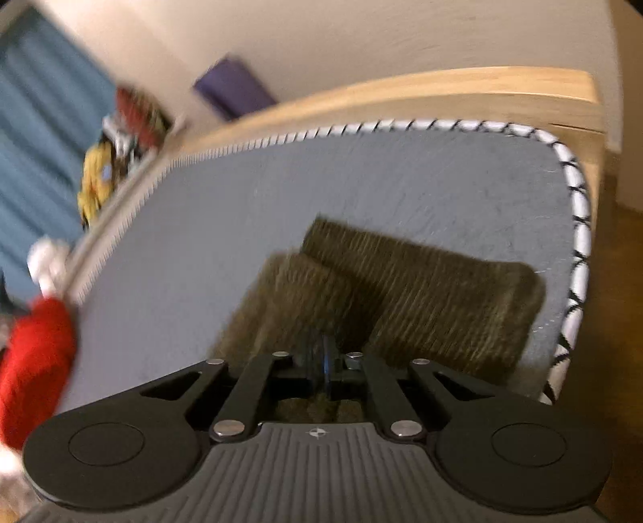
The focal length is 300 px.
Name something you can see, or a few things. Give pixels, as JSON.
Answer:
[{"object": "pants", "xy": [421, 297]}]

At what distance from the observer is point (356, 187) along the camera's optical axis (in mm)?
348

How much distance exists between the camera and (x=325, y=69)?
811 mm

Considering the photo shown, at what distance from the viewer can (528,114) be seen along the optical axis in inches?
8.46

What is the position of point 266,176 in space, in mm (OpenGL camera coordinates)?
(-94, 170, -516)

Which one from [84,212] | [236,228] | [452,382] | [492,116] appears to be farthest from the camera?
[84,212]

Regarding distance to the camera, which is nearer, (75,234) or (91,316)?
(91,316)

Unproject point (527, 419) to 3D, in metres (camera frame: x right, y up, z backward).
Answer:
(0.049, -0.034, -0.052)

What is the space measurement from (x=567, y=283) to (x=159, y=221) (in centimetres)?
95.3

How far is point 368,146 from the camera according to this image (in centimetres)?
37.4

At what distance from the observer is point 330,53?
736 mm

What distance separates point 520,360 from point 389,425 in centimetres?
14.4

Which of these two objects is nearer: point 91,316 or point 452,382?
point 452,382

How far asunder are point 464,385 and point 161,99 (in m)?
1.531

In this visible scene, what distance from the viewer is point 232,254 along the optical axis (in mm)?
439

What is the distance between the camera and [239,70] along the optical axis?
3.097 ft

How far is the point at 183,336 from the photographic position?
403 millimetres
